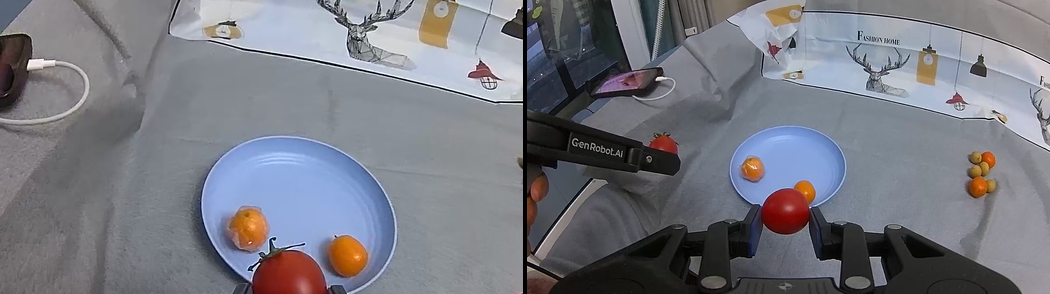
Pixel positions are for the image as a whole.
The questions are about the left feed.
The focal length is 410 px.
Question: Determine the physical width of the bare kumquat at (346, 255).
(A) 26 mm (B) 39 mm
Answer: B

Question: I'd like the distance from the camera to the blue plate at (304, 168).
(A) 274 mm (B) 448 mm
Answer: B

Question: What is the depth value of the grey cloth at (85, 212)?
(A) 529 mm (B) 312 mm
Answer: B

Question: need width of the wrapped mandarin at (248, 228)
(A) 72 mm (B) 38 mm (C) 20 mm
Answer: B

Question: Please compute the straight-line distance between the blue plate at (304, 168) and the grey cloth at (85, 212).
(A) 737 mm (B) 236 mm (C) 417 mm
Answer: B

